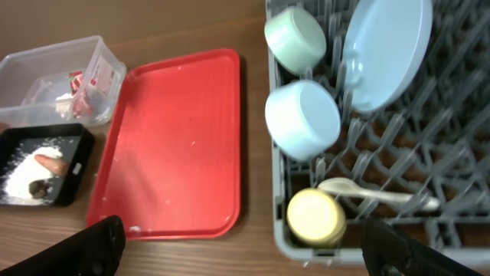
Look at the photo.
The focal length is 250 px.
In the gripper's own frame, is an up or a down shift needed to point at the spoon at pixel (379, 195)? Move the gripper down.
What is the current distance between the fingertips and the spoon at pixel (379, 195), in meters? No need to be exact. About 0.31 meters from the spoon at pixel (379, 195).
